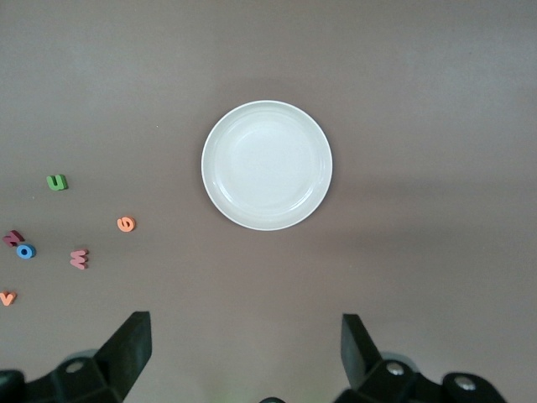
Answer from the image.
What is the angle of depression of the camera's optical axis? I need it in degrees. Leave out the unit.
75

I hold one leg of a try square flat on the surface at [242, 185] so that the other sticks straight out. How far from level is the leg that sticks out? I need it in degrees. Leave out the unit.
88

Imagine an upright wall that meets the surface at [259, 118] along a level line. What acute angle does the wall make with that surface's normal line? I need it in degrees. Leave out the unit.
21

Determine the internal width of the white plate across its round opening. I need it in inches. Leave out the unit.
7.4

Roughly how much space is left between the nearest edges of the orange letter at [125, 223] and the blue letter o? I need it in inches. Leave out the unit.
6.0

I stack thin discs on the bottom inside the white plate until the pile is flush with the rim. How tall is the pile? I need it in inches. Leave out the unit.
0.7

